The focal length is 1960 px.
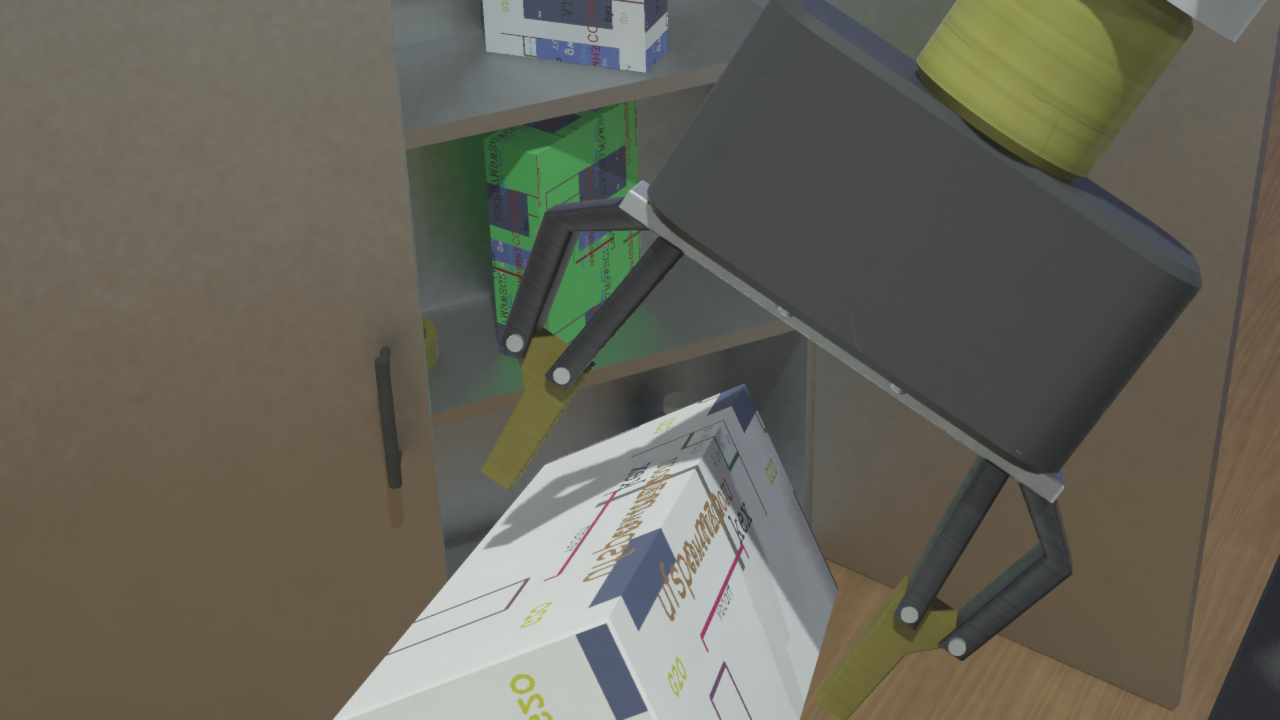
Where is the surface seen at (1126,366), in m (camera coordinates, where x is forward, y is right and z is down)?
(0.476, 0.118, 0.002)

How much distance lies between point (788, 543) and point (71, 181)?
968mm

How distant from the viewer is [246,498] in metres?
1.579

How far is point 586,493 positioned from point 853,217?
135 mm

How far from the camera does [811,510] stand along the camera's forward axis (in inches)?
79.70

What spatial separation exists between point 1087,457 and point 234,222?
793 mm

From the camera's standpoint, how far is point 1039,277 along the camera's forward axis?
0.470m

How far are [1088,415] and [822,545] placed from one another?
61.67 inches

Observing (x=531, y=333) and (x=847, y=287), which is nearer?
(x=847, y=287)

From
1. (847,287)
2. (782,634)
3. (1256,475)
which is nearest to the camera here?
(847,287)

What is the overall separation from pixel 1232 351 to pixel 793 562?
1.133 m

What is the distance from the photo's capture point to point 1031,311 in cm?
47.2

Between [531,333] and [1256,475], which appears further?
[1256,475]

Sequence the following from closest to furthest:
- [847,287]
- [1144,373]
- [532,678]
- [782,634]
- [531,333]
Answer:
1. [532,678]
2. [847,287]
3. [531,333]
4. [782,634]
5. [1144,373]

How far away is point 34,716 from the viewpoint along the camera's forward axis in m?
1.691

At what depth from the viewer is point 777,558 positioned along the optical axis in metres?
0.576

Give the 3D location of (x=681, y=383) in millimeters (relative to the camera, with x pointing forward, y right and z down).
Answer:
(2099, 44, 25)

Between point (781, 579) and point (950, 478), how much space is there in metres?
1.336

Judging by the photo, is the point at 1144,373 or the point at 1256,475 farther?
the point at 1256,475

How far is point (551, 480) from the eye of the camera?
0.608 m

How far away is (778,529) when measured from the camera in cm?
58.9

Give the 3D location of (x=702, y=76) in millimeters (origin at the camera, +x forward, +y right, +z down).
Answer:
(1715, 55, -248)

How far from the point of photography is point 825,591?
24.14 inches
